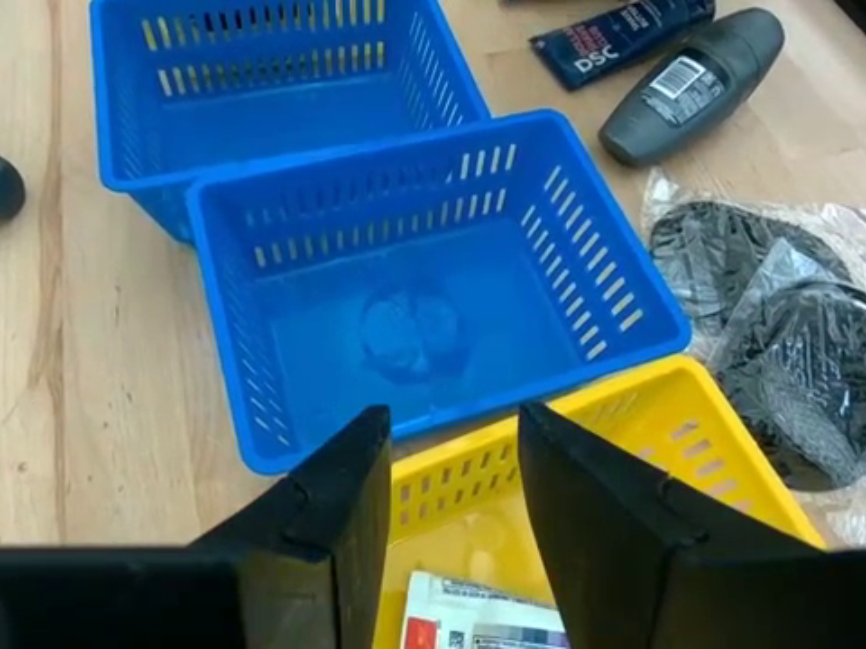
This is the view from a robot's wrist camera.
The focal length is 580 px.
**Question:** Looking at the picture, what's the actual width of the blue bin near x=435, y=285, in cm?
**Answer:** Approximately 15 centimetres

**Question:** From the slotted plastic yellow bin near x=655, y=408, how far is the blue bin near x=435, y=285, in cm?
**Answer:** Approximately 11 centimetres

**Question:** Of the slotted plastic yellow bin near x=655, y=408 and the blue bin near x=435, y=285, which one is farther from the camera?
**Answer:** The blue bin

